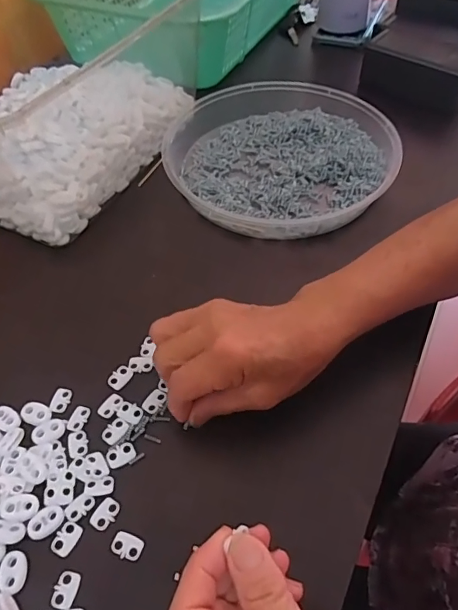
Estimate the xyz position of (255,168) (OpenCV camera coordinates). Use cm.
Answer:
(2.9, -14.6, 50.4)

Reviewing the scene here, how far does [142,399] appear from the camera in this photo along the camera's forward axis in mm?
345

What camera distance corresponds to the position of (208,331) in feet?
0.962

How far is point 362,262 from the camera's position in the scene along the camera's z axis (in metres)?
0.331

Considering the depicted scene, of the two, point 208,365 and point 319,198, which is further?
point 319,198

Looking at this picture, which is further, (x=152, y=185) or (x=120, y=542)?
(x=152, y=185)

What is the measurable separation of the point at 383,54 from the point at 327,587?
0.561 m

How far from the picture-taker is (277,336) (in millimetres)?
289

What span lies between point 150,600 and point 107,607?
0.024 metres

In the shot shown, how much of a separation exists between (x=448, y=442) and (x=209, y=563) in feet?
1.187

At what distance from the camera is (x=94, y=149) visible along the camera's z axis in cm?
45.8

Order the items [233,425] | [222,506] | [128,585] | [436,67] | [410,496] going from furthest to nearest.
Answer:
[436,67], [410,496], [233,425], [222,506], [128,585]

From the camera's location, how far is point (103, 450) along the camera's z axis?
0.322 metres

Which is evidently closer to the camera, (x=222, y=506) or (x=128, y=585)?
(x=128, y=585)

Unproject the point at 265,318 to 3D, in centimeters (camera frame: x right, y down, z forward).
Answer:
(2.3, 0.9, 29.8)

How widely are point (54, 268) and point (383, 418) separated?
31.5 cm

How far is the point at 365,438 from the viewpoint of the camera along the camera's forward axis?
0.330 meters

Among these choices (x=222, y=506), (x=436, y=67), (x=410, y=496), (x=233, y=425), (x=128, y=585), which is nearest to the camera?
(x=128, y=585)

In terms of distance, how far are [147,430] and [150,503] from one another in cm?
4.9

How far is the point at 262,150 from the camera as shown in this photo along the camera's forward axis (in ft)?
1.721

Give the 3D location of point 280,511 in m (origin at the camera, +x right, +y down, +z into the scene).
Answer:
(0.033, 0.134, 0.305)

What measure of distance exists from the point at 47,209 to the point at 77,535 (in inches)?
10.82

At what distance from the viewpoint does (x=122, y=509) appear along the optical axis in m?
0.299
